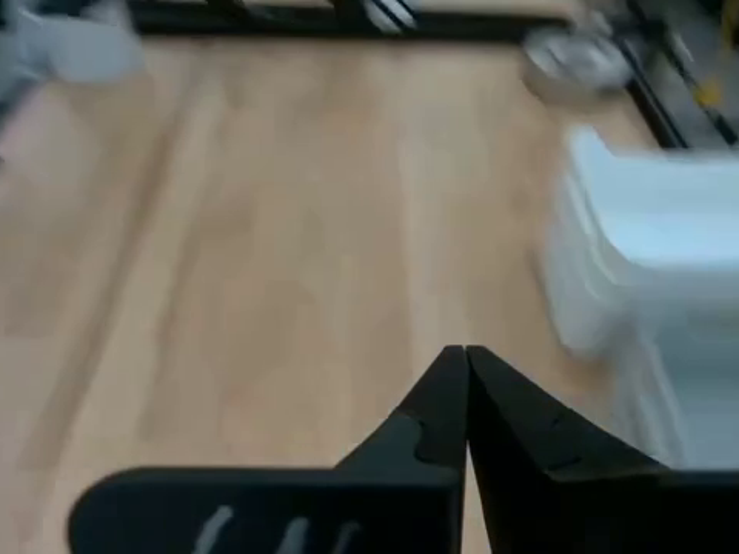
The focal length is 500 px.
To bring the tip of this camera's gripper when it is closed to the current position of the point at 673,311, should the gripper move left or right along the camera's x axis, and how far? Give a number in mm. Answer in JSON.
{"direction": "right", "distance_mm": 174}

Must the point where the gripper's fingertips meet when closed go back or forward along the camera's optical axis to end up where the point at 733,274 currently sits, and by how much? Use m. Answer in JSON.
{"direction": "forward", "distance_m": 0.167}

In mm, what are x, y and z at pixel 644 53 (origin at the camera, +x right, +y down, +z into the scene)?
(354, -289, 614)

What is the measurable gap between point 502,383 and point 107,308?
399 millimetres

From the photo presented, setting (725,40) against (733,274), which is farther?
(725,40)

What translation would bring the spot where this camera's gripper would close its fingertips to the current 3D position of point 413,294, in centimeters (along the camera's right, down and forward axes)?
(1.7, -0.5, 30.4)

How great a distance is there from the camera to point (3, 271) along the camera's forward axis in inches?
17.21

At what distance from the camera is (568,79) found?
1.841 feet

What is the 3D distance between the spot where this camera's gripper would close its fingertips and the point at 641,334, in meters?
0.265

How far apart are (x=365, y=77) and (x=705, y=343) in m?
0.469

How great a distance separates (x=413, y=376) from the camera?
14.42 inches

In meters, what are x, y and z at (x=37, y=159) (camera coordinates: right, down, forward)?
(-0.329, -0.117, 0.526)

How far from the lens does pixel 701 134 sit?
1.679 ft

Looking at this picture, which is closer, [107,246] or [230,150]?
[107,246]

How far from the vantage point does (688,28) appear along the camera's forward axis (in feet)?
7.754

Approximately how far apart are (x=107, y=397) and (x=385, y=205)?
27.4cm

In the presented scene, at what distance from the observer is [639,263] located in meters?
0.274

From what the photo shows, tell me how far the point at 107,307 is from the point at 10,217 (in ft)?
0.503

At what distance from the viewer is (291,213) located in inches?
18.58

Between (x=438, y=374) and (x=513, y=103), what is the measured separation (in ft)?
1.831

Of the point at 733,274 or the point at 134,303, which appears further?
the point at 134,303

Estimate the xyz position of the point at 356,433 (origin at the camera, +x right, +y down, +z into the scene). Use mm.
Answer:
(-8, 106, 342)

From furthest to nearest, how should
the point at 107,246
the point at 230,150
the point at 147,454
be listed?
1. the point at 230,150
2. the point at 107,246
3. the point at 147,454

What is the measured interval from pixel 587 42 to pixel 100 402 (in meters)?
0.608

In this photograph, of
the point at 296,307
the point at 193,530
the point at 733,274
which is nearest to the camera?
the point at 193,530

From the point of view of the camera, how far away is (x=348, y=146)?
530 mm

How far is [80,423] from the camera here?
1.159 feet
